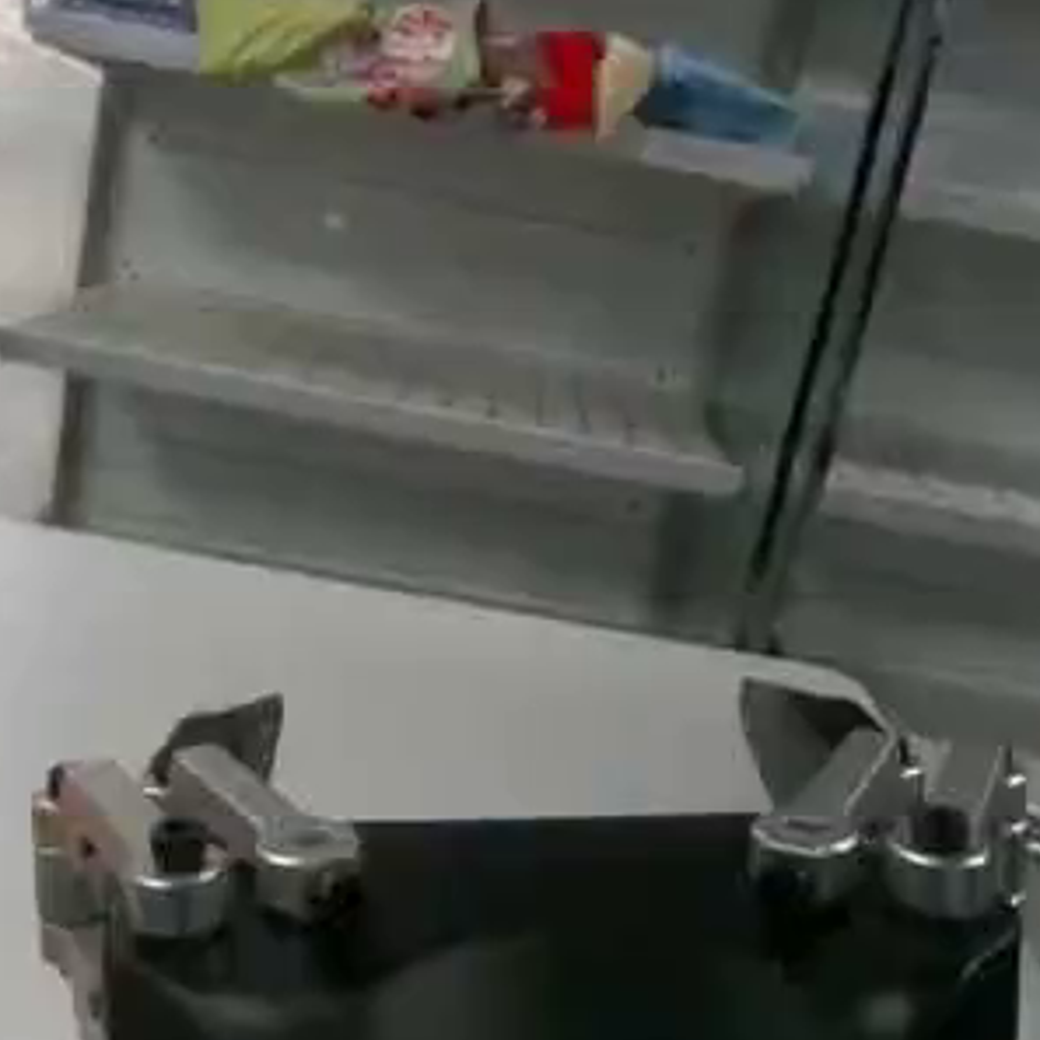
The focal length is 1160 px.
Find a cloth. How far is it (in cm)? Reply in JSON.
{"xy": [274, 22], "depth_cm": 124.2}
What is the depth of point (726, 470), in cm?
139.2
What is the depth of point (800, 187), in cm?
131.2
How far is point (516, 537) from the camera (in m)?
1.76
